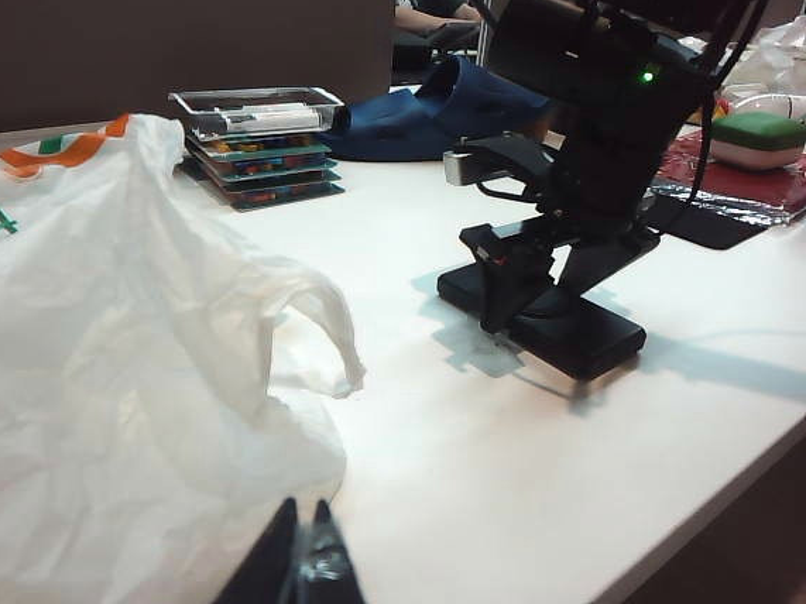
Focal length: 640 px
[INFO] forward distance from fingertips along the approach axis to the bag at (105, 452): 5 in
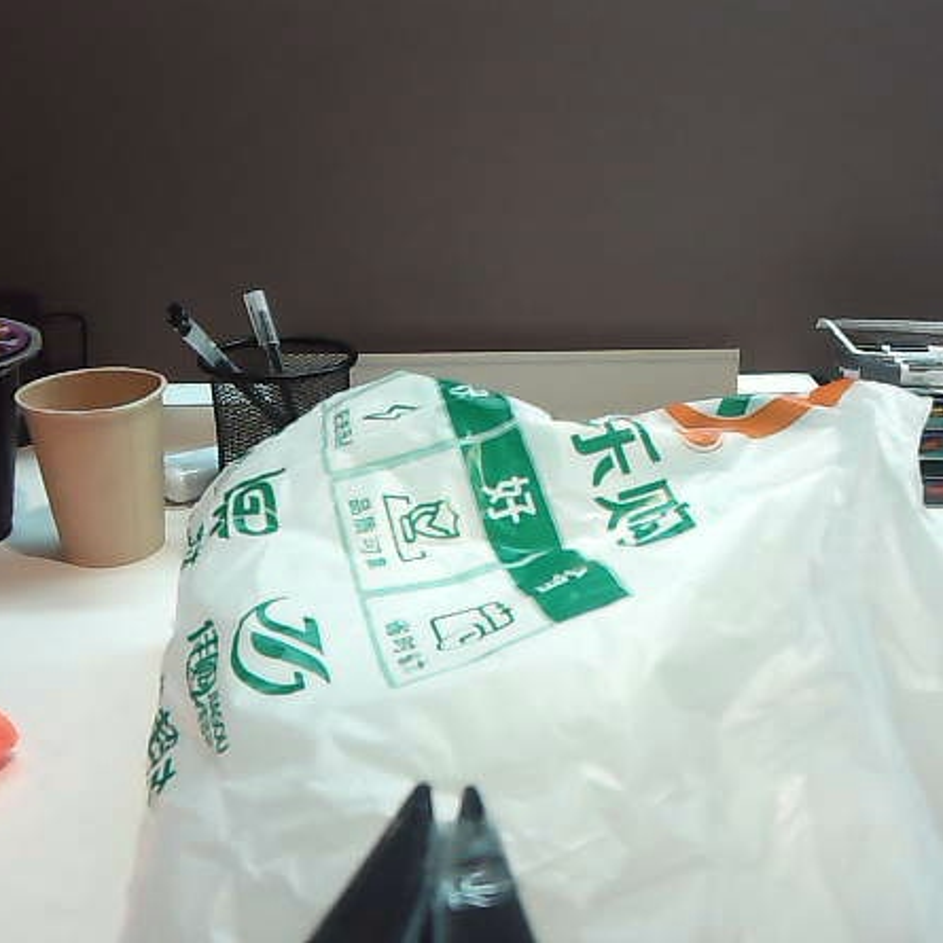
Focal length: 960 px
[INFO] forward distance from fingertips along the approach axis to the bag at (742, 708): 5 in
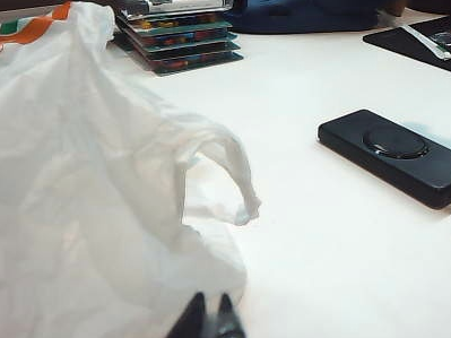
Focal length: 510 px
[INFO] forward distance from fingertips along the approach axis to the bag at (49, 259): 5 in
